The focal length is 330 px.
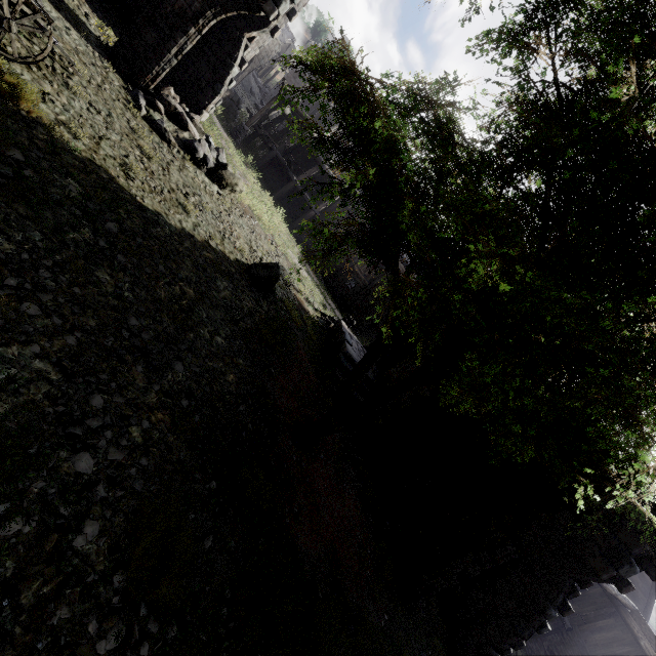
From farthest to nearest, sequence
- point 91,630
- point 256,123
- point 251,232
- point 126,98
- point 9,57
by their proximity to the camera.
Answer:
point 256,123 > point 251,232 > point 126,98 > point 9,57 > point 91,630

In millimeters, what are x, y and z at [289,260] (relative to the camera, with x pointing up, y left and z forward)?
(3601, 2062, 17594)

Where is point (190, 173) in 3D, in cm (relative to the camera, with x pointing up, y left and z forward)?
(514, 460, 1094)

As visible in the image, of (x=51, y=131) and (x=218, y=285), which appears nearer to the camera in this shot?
(x=51, y=131)

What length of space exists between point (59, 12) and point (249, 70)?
80.0 ft

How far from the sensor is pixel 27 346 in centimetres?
386

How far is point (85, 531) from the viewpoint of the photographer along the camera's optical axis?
3381mm

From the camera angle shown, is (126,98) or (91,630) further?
(126,98)

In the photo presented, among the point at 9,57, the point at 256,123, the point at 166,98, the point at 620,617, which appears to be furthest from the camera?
the point at 256,123

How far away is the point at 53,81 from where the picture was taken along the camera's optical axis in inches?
275

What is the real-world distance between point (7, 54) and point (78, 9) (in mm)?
5745

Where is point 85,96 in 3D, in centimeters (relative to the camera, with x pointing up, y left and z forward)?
(540, 566, 766)

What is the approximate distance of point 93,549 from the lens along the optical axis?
11.0 feet

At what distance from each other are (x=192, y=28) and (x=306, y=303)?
34.1 ft

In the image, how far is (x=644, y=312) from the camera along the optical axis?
4840 millimetres

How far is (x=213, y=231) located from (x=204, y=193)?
1.93 metres

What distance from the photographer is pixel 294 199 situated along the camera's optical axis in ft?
83.4

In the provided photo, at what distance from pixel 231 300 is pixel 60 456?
5.75 m

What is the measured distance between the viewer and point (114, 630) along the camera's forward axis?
3.15m

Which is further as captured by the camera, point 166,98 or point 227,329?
point 166,98

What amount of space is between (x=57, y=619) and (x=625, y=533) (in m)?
9.74

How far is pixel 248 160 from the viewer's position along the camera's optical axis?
19.6 meters

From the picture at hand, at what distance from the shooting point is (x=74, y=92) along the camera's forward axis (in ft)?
24.2
